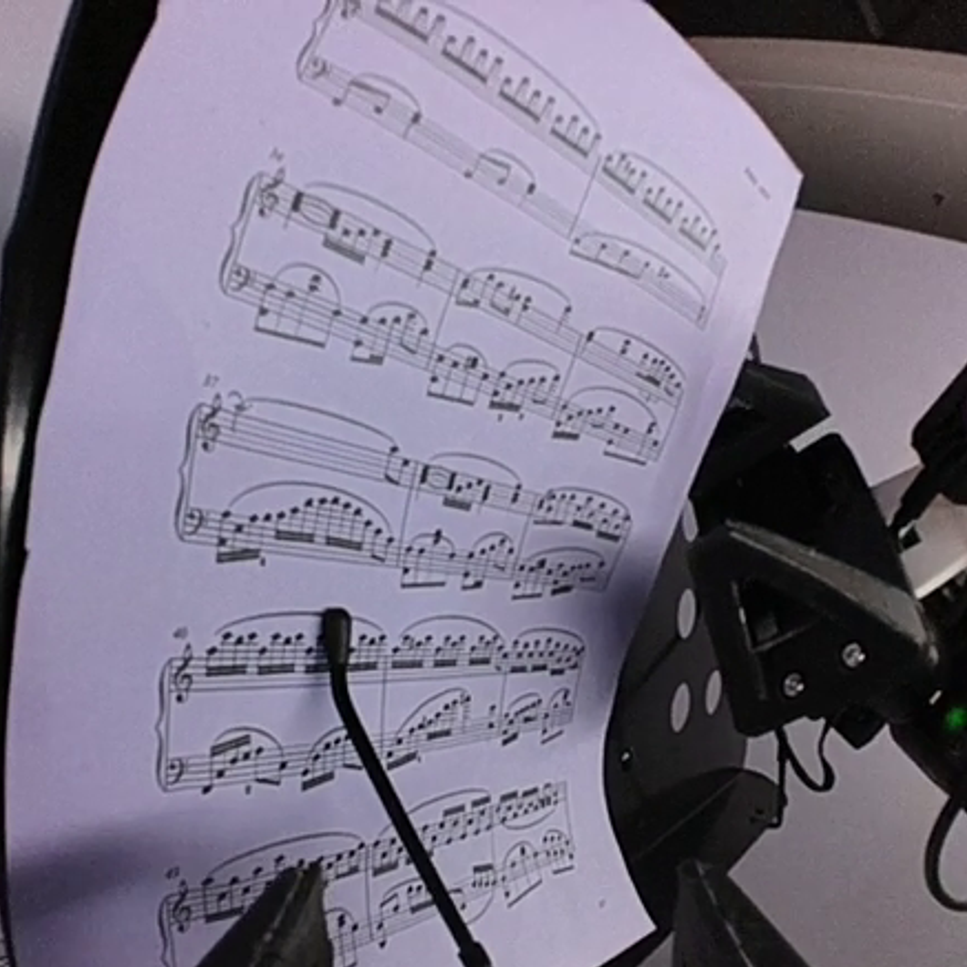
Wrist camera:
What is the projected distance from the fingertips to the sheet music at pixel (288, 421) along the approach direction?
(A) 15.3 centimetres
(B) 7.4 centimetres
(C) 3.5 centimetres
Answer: (B)
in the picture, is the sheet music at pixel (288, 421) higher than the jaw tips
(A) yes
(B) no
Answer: (A)
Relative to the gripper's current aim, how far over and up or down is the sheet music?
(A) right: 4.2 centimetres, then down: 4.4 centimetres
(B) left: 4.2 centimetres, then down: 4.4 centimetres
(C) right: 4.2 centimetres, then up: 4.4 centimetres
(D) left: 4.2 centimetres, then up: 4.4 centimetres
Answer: (D)
